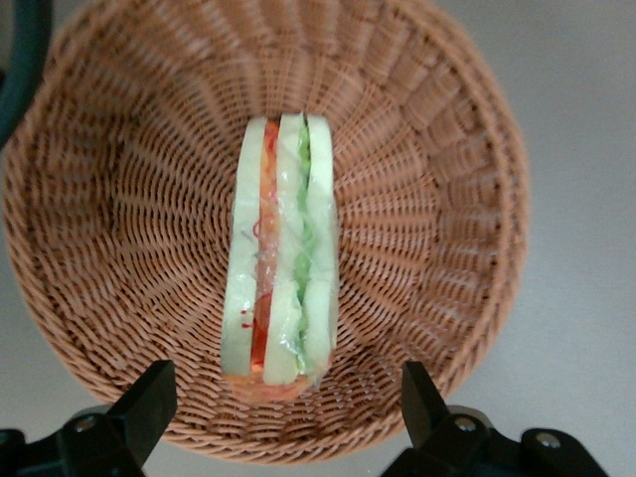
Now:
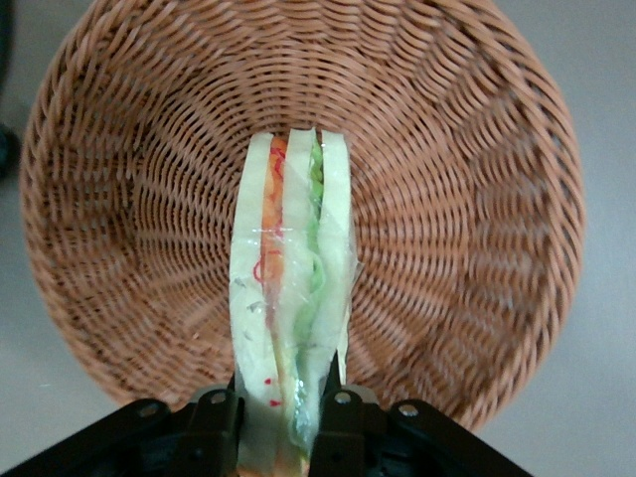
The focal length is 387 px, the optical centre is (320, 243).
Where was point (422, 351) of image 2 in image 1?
[370, 351]
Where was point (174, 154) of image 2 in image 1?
[172, 129]
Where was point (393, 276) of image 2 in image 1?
[356, 277]
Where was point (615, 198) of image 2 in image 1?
[550, 241]
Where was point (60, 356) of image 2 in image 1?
[0, 309]
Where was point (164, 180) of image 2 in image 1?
[156, 150]
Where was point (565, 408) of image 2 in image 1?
hidden
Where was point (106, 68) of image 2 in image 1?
[128, 32]
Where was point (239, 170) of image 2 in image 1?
[232, 155]
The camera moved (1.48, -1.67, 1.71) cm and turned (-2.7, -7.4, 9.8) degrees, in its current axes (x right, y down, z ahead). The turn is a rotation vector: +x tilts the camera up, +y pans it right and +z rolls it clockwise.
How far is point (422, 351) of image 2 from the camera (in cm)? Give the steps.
Match in image 1: (370, 351)
Lens distortion: small
With the camera's turn undone = (370, 351) rotated by (2.7, 7.4, -9.8) degrees = (437, 320)
Disparity in y = 320 - 351 = -31 px
Pixels from centre = 320 - 243 = 77 px
Depth = (focal length * move down - pixels from centre * move ahead) / disparity = (387 * (-1.67) - 77 * 1.71) / (-31) = (-646.29 - 131.67) / (-31) = -777.96 / (-31) = 25.1 cm
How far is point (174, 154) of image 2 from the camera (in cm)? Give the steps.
Match in image 1: (172, 129)
Lens distortion: small
With the camera's turn undone = (172, 129) rotated by (2.7, 7.4, -9.8) degrees = (207, 136)
Disparity in x = 207 - 174 = 33 px
Pixels from centre = 207 - 320 = -113 px
Depth = (focal length * move right - pixels from centre * move ahead) / disparity = (387 * 1.48 - (-113) * 1.71) / 33 = (572.76 - (-193.23)) / 33 = 765.99 / 33 = 23.2 cm
